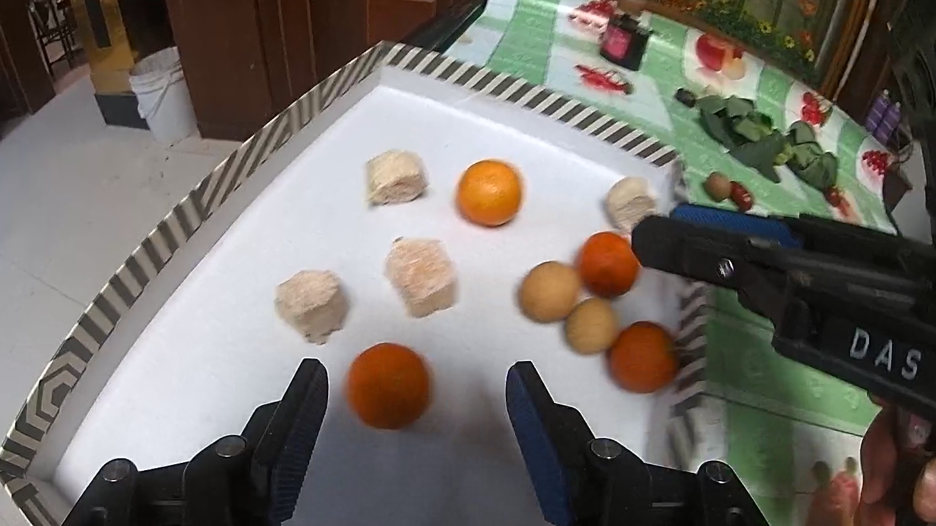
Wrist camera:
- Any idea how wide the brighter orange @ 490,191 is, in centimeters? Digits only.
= 3.4
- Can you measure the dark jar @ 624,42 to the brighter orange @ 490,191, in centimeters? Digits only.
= 36.6
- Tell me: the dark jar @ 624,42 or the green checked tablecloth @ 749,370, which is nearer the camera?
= green checked tablecloth
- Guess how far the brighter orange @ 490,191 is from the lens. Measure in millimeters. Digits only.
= 189
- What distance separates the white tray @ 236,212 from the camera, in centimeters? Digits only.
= 18.8
